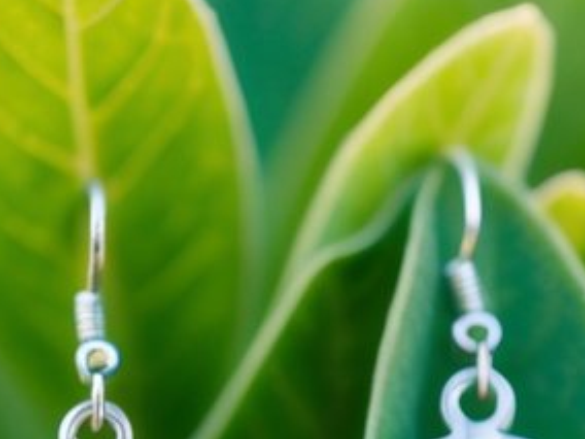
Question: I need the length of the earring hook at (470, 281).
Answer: Roughly 1.6 cm at its longest.

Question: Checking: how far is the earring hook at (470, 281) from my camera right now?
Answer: Estimated at 23.0 cm.

